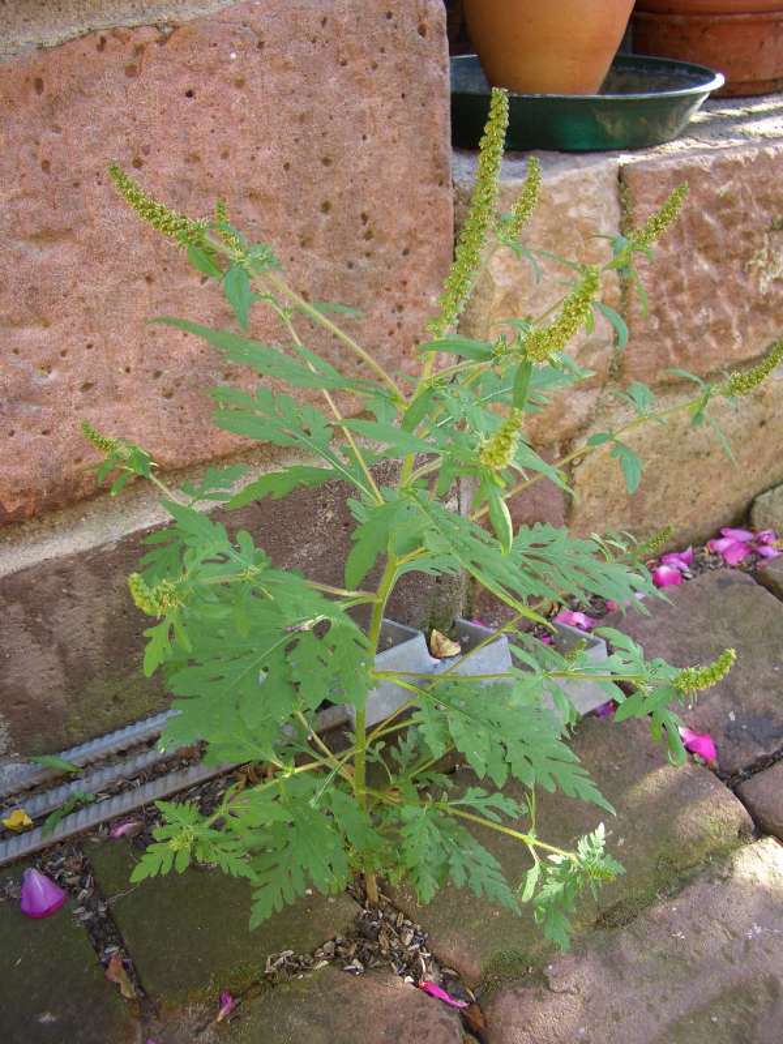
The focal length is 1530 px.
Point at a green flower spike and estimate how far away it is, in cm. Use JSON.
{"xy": [474, 218], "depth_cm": 71.1}
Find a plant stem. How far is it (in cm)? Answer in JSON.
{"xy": [362, 707], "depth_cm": 78.2}
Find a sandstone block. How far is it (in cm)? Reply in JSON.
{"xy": [633, 838], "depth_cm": 92.3}
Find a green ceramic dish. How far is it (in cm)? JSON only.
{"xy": [587, 118], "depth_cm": 98.2}
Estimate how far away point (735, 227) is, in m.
1.062
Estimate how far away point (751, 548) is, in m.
1.205
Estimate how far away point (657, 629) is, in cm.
109.6
